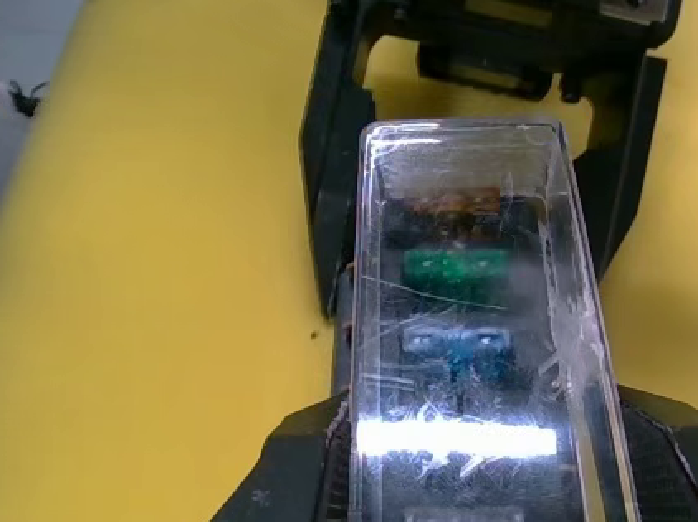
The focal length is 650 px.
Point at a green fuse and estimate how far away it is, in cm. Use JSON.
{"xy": [462, 275], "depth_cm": 10.7}
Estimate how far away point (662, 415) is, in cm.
7.9
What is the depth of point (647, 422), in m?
0.079
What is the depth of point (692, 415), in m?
0.079
